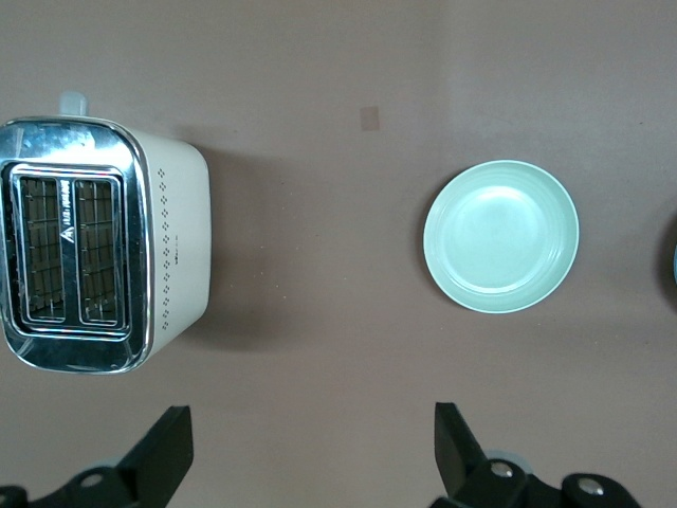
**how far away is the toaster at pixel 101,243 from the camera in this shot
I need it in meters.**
Around 0.42 meters

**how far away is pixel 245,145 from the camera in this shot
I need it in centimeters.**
Around 54 centimeters

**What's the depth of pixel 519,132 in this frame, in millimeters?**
Around 526 millimeters

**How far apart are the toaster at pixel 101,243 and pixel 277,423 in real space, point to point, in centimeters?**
Around 36 centimeters

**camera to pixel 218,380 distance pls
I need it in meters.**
Around 0.60 meters

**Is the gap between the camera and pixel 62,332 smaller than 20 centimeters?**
No

